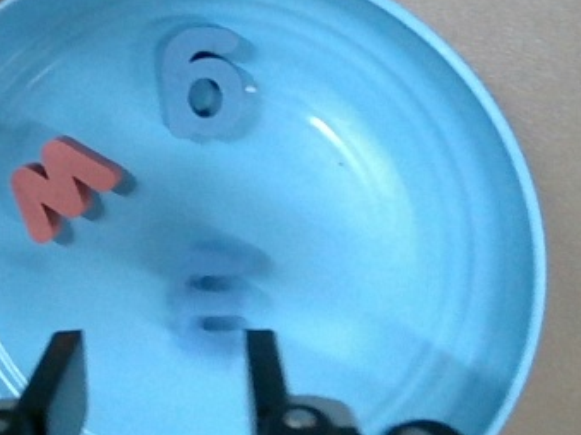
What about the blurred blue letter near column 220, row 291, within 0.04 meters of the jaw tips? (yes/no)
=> no
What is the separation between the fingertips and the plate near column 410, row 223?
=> 0.088 meters
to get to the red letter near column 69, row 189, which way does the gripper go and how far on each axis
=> 0.031 meters left, 0.034 meters up, 0.045 meters forward
